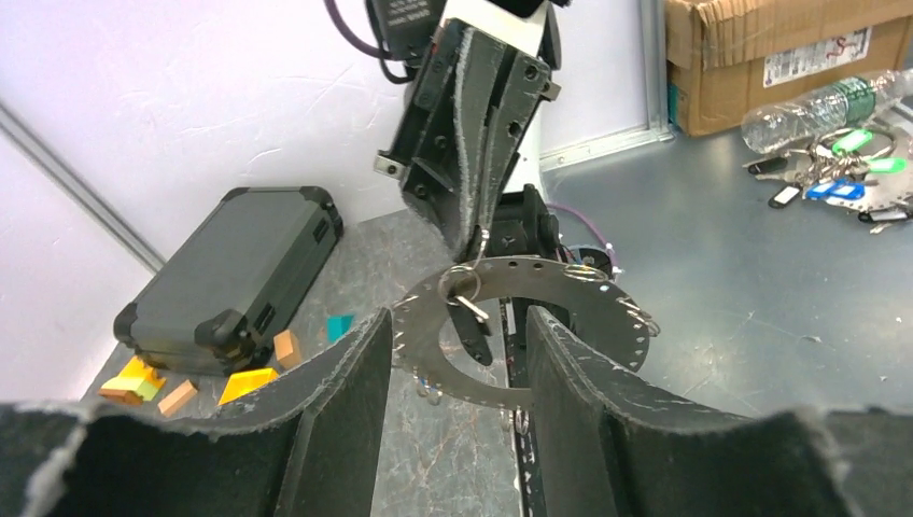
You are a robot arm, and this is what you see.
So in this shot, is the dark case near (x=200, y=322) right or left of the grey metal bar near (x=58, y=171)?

right

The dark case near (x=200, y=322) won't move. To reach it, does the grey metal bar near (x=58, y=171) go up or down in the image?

down

